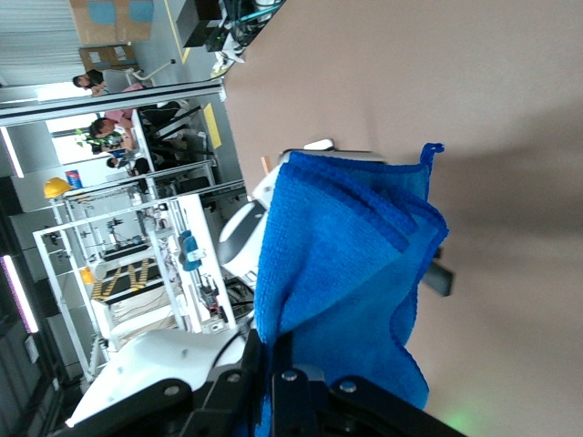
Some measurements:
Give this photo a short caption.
Gripper holding cloth in a workshop
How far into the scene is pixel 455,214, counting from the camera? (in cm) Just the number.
53.8
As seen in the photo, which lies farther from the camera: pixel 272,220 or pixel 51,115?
pixel 51,115
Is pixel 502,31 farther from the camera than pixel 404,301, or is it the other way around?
pixel 502,31
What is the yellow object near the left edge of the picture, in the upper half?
It looks like a yellow hard hat.
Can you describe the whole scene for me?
My gripper is at the bottom of the view with a blue cloth at its jaws, next to a plain beige surface. The view is turned on its side, and behind the cloth is a busy indoor workspace with a white metal frame, cardboard boxes and some people who appear to be seated.
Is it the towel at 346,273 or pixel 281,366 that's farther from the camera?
towel at 346,273
